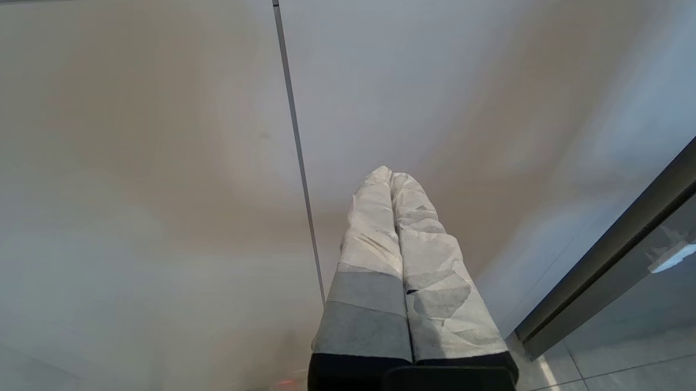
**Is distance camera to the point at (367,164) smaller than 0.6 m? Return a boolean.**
true

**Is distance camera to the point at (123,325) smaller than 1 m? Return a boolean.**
true

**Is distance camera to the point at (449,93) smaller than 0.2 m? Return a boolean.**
false

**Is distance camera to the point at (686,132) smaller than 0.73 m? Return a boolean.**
true

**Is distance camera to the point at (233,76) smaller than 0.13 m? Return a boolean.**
false

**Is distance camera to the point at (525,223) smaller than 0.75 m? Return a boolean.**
true

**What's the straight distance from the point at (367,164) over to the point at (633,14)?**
0.268 m

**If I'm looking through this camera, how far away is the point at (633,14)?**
I'd estimate 0.320 m.

